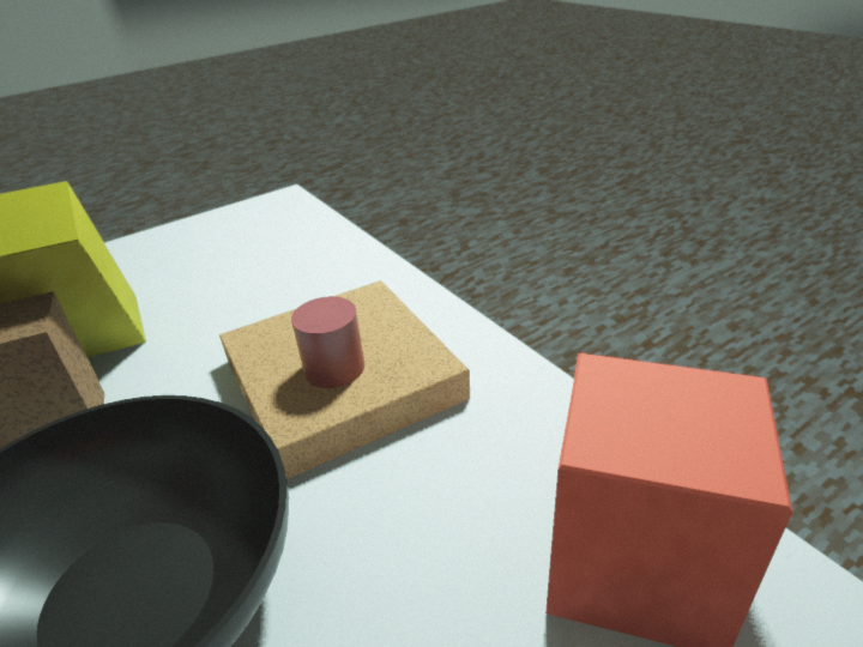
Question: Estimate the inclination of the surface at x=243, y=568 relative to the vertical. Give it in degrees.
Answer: 56

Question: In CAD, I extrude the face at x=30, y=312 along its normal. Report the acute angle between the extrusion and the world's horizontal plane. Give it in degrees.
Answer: 90

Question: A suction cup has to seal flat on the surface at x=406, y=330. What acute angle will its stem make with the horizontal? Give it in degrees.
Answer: 90

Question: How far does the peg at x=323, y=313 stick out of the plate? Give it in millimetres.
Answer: 30

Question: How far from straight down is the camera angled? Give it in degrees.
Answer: 54

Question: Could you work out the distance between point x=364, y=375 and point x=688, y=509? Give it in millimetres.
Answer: 153

